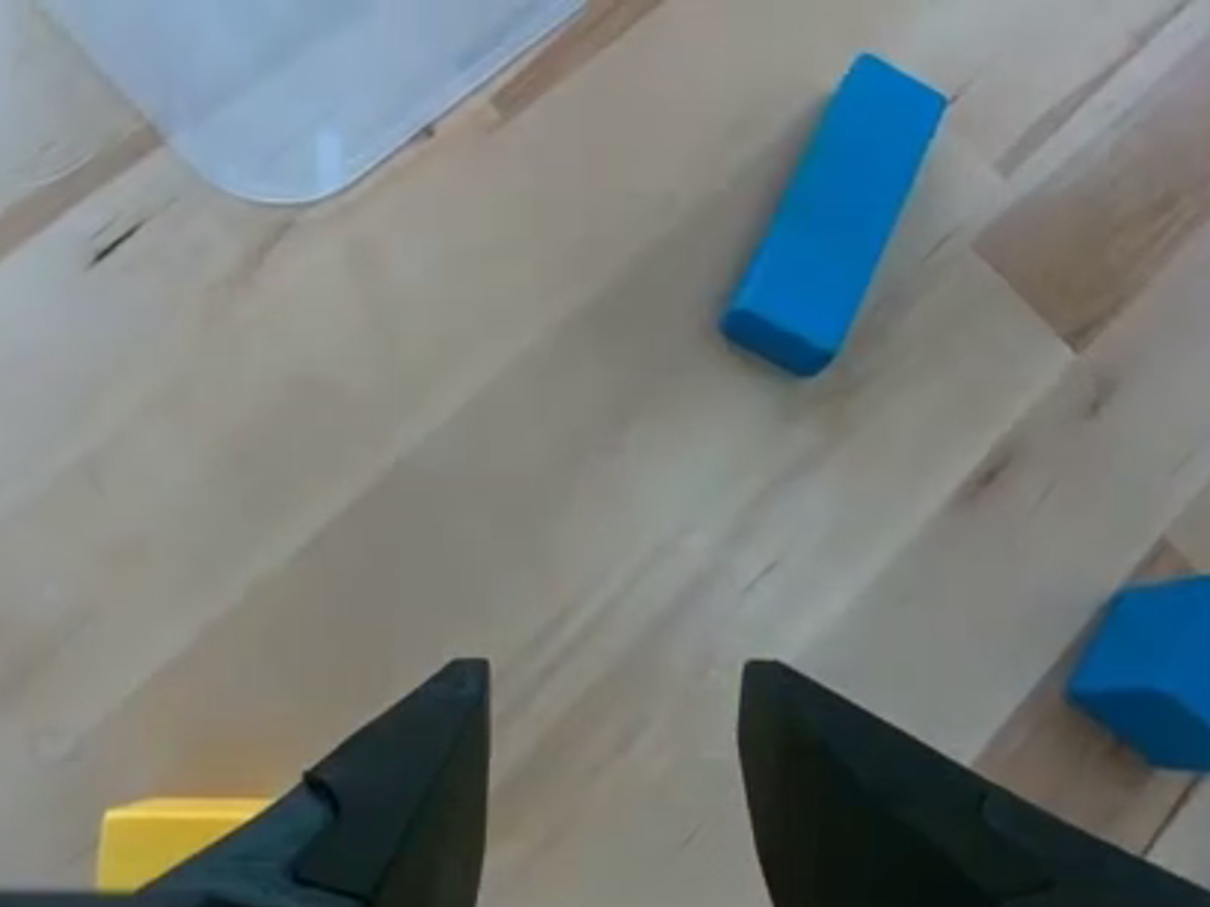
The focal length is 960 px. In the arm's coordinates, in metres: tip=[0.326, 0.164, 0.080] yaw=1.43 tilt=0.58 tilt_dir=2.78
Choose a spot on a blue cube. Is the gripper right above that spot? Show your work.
Blue cube: pixel (1199, 668)
Spot straight below the gripper: (530, 732)
Gap right in the image ≈ 0.134 m
Gap up in the image ≈ 0.012 m
Image right, in the arm's axes = (cos(yaw), sin(yaw)) = (cos(1.43), sin(1.43)) = (0.140, 0.990)
Image up, in the arm's axes = (-sin(yaw), cos(yaw)) = (-0.990, 0.140)
Move = gap right × image right + gap up × image up = 0.134 × (0.140, 0.990) + 0.012 × (-0.990, 0.140) = (0.007, 0.134) m
Target = tip + move = (0.326, 0.164) + (0.007, 0.134) = (0.333, 0.298) m
Length of the move = √(0.007² + 0.134²) = 0.134 m
Lined up (within 0.02 m)? 0.134 ≥ 0.02, so no
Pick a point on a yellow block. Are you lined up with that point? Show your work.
Yellow block: pixel (158, 831)
Spot straight below the gripper: (530, 732)
Gap right in the image ≈ -0.066 m
Gap up in the image ≈ -0.017 m
Image right, in the arm's axes = (cos(yaw), sin(yaw)) = (cos(1.43), sin(1.43)) = (0.140, 0.990)
Image up, in the arm's axes = (-sin(yaw), cos(yaw)) = (-0.990, 0.140)
Move = gap right × image right + gap up × image up = -0.066 × (0.140, 0.990) + (-0.017) × (-0.990, 0.140) = (0.008, -0.068) m
Target = tip + move = (0.326, 0.164) + (0.008, -0.068) = (0.334, 0.096) m
Length of the move = √(0.008² + (-0.068)²) = 0.068 m
Lined up (within 0.02 m)? 0.068 ≥ 0.02, so no
